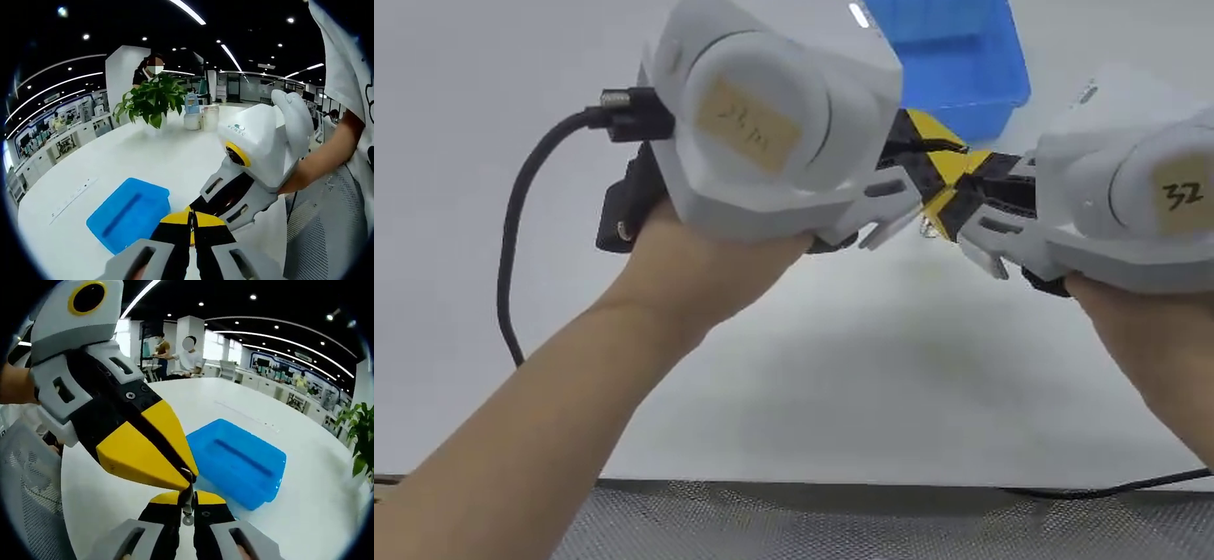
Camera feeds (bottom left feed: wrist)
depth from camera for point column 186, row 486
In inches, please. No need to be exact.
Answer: 2 in
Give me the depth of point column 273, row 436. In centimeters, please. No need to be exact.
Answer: 33 cm
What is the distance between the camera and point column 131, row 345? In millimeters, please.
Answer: 3387 mm
